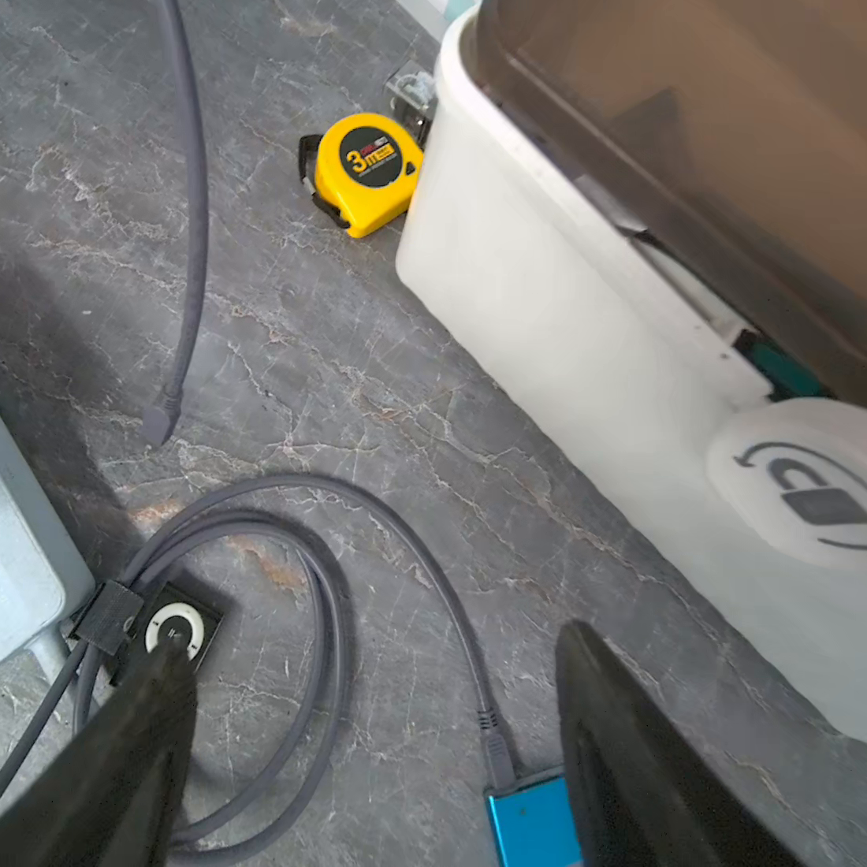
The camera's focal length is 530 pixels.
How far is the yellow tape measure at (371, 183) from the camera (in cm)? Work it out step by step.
Actual size ≈ 5.8 cm
Edge pixels: (338, 122), (391, 220)
Apparent size = √((391 − 338)² + (220 − 122)²) = 111 px
Distance = focal length × actual size ÷ apparent size = 530 × 5.8 ÷ 111 = 27.7 cm
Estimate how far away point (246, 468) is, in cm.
25.2
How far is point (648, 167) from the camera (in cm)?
14.0
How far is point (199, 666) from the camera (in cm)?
21.7
